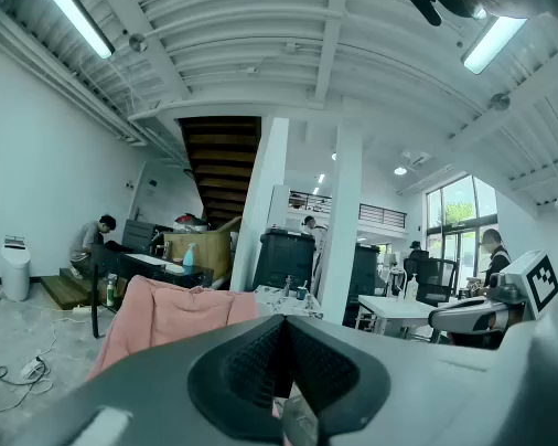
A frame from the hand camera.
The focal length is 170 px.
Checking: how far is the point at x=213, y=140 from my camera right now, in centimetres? Roughly 232.0 centimetres.
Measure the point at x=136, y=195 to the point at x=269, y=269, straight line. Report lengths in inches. Roughly 127.3 inches.
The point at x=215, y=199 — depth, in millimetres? Roughly 3232 millimetres.
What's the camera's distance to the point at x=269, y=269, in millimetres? Roughly 1545 millimetres.
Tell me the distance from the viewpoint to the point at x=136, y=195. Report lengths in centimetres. Roughly 278.5 centimetres.
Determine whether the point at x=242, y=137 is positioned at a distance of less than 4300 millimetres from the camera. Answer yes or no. Yes.
